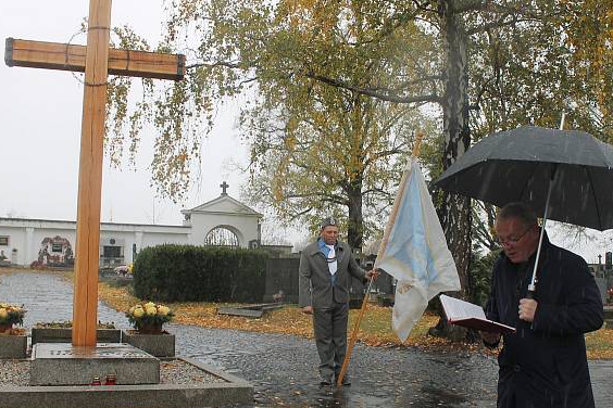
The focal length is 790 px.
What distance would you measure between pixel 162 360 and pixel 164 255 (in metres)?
14.6

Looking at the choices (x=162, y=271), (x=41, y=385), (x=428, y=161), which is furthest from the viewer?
(x=428, y=161)

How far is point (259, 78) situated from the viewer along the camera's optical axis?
1490 centimetres

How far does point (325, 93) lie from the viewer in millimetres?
16197

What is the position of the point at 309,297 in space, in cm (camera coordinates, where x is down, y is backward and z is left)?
(112, -937, -3)

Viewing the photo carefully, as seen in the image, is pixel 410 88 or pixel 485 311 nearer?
pixel 485 311

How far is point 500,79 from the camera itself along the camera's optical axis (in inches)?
669

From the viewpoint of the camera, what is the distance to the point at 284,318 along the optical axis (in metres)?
20.3

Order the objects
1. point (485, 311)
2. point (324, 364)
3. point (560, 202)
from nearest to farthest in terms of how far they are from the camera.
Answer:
1. point (485, 311)
2. point (560, 202)
3. point (324, 364)

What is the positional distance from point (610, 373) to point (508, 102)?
288 inches

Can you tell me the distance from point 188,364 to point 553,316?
7.10 metres

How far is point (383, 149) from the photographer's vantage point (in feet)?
106

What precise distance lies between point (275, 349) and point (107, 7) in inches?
252

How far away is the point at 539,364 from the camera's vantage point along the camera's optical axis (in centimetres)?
357

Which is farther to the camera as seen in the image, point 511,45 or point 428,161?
point 428,161

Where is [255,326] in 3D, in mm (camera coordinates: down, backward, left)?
(2824, -18086, 1168)

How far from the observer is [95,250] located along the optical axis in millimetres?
8889

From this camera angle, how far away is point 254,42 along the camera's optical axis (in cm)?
1527

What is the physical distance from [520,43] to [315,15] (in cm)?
443

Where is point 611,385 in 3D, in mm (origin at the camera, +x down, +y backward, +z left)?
(2315, -10033, -3874)

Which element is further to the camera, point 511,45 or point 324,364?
point 511,45

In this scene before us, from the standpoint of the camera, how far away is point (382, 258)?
343 inches

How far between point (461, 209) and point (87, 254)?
8.24 m
